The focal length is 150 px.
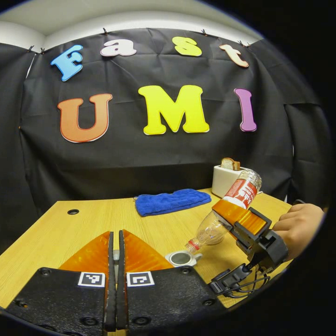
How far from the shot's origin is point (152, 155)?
0.680m

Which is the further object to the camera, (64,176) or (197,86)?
(197,86)

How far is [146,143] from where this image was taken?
2.205ft

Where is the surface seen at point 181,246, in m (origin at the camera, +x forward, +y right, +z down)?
(0.352, 0.053, 0.233)

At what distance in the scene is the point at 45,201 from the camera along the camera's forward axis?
1.932ft

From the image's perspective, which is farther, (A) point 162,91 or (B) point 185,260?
(A) point 162,91

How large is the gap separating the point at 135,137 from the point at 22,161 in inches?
24.93

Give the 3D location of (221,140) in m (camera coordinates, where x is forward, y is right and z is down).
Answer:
(0.731, 0.283, -0.156)

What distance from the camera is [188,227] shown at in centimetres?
45.1

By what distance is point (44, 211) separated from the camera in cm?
58.4

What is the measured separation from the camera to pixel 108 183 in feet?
2.163

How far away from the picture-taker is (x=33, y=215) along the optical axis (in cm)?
53.2

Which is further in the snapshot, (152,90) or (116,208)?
(152,90)

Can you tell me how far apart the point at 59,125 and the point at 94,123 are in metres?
0.195

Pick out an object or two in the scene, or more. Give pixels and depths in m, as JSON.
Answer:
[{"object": "teapot", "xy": [182, 258], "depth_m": 0.243}]

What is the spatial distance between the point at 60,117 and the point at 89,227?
631mm

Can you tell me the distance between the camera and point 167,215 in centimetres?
53.6

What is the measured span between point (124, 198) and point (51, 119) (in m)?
0.608
